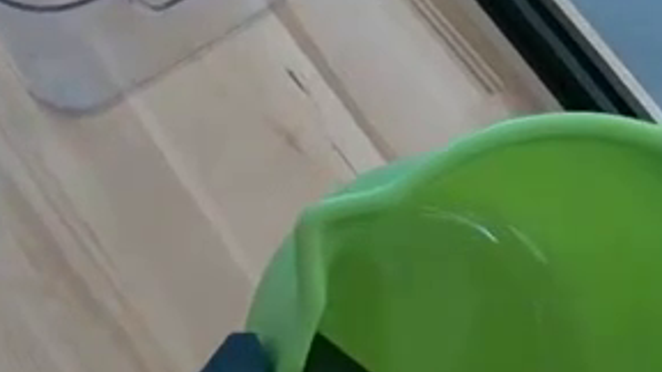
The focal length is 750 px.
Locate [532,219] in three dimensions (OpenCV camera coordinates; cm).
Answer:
(3.5, 0.6, 14.0)

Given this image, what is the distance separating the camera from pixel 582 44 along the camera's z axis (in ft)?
1.31

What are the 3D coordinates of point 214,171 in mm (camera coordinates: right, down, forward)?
(-55, -7, 343)

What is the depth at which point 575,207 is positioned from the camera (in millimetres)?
137

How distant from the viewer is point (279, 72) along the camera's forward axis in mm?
368

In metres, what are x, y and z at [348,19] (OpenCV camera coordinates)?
(0.007, -0.083, 0.388)

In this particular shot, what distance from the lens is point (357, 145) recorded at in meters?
0.36

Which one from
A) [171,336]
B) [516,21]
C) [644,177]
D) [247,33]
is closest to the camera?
[644,177]

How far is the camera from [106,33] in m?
0.35

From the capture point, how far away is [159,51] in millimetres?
357

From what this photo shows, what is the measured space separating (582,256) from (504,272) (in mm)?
13

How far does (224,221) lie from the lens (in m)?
0.34

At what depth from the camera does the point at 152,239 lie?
32.5 cm

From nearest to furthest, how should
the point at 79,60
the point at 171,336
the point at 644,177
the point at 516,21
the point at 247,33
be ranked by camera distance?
1. the point at 644,177
2. the point at 171,336
3. the point at 79,60
4. the point at 247,33
5. the point at 516,21

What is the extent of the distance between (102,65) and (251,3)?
0.268 feet

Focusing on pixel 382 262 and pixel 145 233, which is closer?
pixel 382 262

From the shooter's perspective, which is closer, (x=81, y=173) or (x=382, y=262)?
(x=382, y=262)

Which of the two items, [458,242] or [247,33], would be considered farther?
[247,33]

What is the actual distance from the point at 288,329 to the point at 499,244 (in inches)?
2.32

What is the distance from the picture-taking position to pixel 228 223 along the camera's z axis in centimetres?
33.6

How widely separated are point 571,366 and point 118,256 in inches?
8.74

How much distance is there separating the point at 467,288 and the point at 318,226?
47 millimetres

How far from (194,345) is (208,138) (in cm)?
9.7
